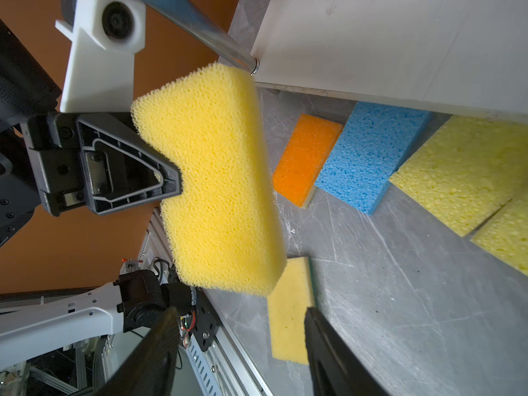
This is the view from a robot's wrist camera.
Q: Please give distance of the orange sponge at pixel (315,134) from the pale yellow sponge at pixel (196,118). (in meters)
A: About 0.234 meters
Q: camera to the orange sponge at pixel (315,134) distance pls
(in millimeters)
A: About 306 millimeters
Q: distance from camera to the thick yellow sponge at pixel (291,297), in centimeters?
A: About 29.0 centimeters
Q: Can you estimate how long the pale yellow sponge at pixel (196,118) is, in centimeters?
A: About 11.5 centimeters
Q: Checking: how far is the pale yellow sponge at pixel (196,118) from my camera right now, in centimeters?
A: About 11.3 centimeters
